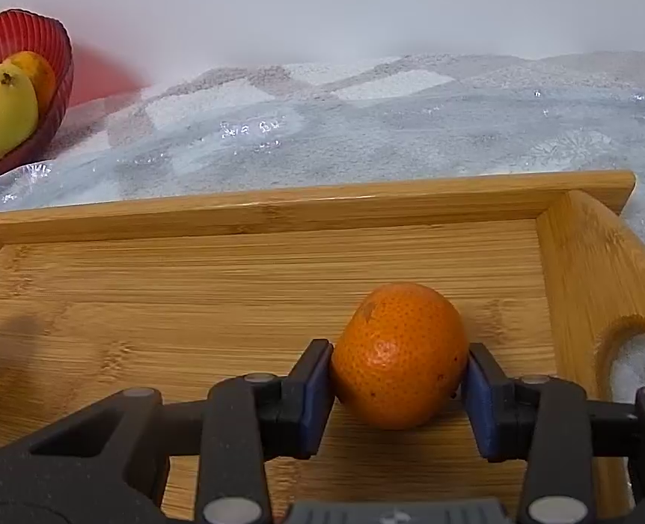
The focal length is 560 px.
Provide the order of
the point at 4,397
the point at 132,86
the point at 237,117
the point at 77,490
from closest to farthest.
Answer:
the point at 77,490 < the point at 4,397 < the point at 237,117 < the point at 132,86

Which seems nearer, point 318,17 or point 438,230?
point 438,230

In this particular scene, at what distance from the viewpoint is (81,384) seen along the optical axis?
0.21 meters

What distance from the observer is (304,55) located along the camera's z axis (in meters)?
0.51

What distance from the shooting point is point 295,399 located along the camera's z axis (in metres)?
0.11

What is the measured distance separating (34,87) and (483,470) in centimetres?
43.5

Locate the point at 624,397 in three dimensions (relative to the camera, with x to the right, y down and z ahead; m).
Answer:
(0.090, 0.043, 0.149)

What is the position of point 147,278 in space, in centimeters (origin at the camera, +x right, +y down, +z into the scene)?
(-8.1, 0.8, 24.8)

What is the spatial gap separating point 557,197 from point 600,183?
0.02m

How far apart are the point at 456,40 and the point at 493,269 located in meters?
0.34

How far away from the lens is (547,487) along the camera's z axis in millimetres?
62

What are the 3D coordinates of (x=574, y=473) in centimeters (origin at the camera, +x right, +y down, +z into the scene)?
(3.2, 2.9, 6.4)

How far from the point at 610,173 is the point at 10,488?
226mm

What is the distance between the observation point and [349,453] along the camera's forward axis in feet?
0.54

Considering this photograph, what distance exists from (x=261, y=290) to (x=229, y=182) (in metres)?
0.12

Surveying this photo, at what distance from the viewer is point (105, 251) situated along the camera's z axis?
10.71 inches

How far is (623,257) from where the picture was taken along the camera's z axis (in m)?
0.16

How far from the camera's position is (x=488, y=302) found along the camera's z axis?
0.640 feet

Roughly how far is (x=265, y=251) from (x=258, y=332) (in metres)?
0.05

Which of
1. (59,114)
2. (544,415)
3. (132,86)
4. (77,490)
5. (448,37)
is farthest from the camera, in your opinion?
(132,86)

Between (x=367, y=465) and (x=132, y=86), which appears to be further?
(x=132, y=86)

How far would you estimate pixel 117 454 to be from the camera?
73 mm

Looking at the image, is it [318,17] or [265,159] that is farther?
[318,17]
